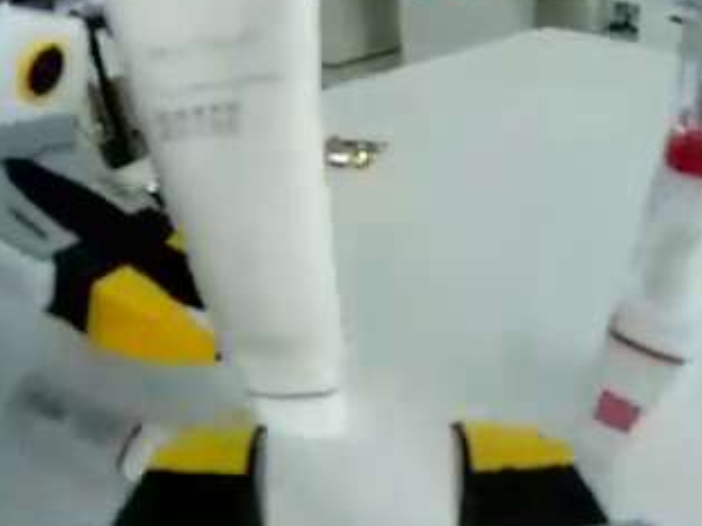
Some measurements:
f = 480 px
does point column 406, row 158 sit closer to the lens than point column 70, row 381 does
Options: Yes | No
No
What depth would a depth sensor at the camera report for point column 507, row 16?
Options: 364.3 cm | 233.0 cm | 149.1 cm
233.0 cm
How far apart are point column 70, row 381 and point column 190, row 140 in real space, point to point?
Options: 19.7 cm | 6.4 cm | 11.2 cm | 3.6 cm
19.7 cm
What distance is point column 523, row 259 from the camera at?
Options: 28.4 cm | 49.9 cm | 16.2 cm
28.4 cm
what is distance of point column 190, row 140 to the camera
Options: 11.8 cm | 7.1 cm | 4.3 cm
11.8 cm
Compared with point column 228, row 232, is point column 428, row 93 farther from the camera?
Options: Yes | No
Yes
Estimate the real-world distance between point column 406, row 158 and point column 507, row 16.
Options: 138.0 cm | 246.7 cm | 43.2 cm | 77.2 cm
246.7 cm
